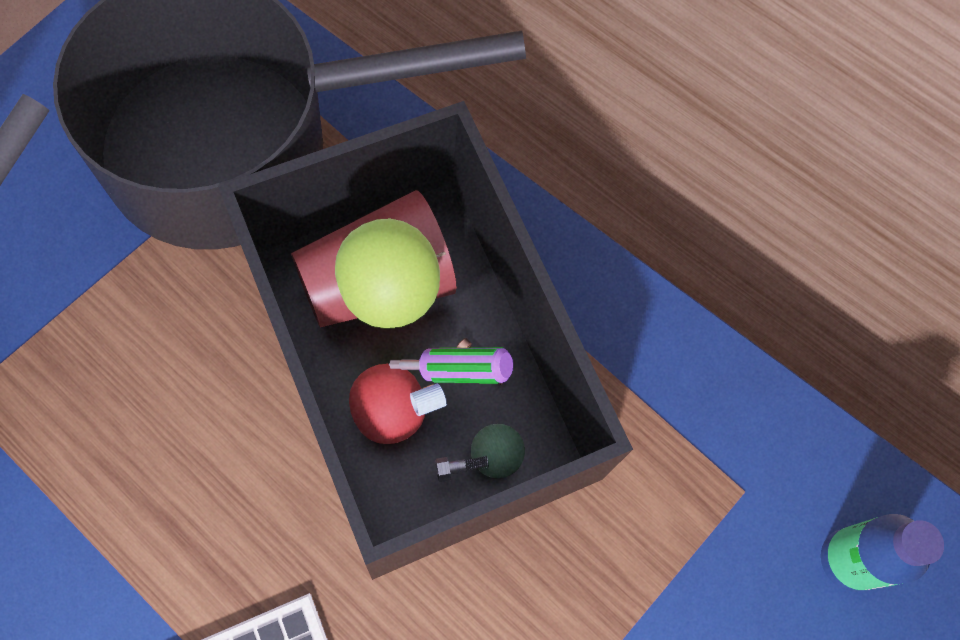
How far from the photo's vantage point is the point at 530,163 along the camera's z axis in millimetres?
1178

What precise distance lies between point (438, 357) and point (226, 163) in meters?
0.29

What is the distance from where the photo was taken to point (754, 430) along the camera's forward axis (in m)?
0.83

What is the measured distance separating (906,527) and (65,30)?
2.703 ft

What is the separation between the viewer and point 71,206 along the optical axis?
85.8 cm

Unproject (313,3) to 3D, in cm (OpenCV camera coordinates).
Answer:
(-20.6, -39.1, 122.8)

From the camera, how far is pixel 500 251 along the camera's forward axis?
80.8 cm

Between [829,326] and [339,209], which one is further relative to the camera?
[829,326]

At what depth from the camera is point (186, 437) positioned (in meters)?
0.80

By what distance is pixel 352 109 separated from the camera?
0.91m

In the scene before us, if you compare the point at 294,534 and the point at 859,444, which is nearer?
the point at 294,534

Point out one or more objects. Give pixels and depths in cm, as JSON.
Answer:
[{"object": "cap", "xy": [428, 399], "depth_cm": 74.3}, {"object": "pot", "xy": [211, 101], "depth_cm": 89.3}]

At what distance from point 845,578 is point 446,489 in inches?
12.49

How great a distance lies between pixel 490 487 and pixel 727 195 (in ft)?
1.25

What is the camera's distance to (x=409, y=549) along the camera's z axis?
0.68m

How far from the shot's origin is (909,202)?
80.1 cm

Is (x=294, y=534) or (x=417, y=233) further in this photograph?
(x=294, y=534)

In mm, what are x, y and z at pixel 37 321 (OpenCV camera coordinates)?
(-366, 1, 822)
